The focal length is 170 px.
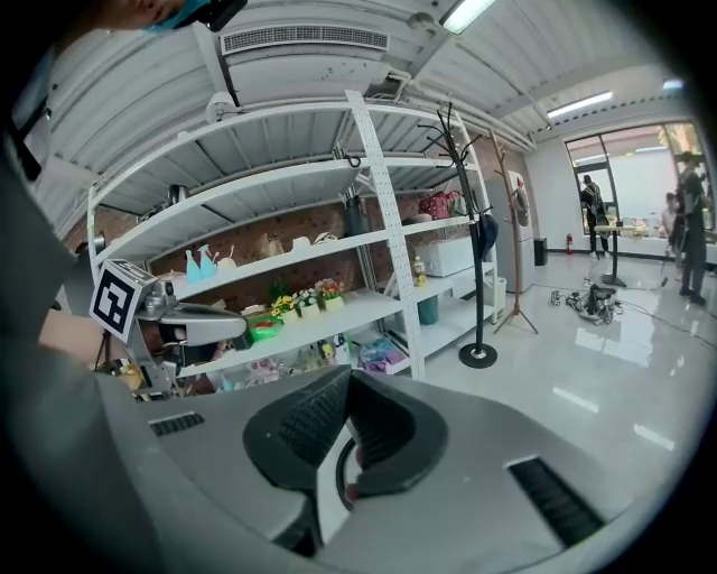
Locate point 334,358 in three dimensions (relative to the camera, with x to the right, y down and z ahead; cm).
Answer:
(-14.3, 50.1, 111.0)

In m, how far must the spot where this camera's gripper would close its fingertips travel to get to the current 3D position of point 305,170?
0.898

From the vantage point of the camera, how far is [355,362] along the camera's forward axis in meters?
1.167

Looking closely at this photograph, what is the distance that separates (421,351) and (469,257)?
84.6cm

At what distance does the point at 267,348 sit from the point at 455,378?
119.7 centimetres

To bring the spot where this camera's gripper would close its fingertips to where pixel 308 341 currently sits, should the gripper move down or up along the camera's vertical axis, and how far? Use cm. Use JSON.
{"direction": "down", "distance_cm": 23.9}

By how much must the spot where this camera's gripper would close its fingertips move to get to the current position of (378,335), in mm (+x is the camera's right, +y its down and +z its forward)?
(214, 397, 1371)

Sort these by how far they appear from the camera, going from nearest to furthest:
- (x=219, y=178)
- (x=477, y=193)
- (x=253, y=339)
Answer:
1. (x=253, y=339)
2. (x=219, y=178)
3. (x=477, y=193)

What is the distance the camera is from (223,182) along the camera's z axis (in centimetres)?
106.5

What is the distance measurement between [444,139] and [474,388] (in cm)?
223.0

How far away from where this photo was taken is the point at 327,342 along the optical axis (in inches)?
44.74

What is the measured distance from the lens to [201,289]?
0.653 m

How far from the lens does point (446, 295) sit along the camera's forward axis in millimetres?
1885

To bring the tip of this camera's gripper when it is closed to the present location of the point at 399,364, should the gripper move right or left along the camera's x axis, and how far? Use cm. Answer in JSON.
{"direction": "right", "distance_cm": 30.1}

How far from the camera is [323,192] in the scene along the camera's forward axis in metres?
1.105

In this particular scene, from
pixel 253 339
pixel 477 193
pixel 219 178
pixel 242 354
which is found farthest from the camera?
pixel 477 193

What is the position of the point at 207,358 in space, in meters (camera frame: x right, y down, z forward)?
(-0.208, 0.102, 0.182)

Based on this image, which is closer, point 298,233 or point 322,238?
point 322,238

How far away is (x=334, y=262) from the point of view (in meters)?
1.495

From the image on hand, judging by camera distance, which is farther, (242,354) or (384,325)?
(384,325)

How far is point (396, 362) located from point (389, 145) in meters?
1.836

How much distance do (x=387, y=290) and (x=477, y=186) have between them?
1199 millimetres

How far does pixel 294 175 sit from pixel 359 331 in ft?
4.506

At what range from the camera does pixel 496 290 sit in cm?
128.1

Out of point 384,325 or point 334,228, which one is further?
point 384,325

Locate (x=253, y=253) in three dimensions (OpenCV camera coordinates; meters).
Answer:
(-0.848, -0.268, 1.278)

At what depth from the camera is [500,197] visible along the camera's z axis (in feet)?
4.869
